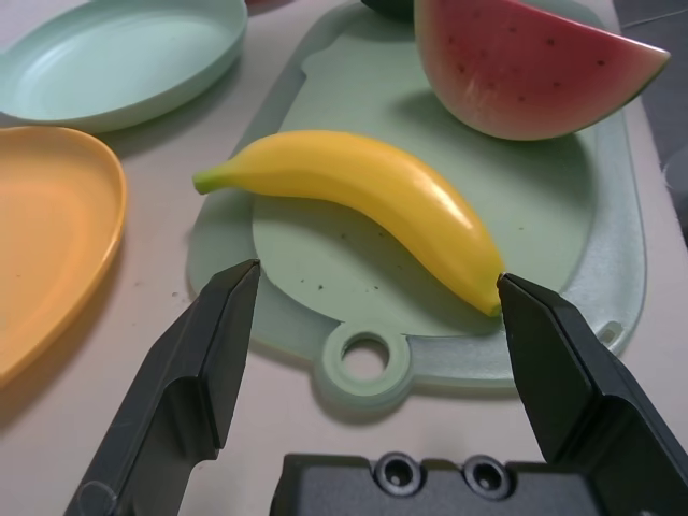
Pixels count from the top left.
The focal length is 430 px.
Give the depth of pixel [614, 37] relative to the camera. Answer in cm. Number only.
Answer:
16.3
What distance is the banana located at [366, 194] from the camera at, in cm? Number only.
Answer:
18.1
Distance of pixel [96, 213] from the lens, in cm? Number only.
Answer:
22.6
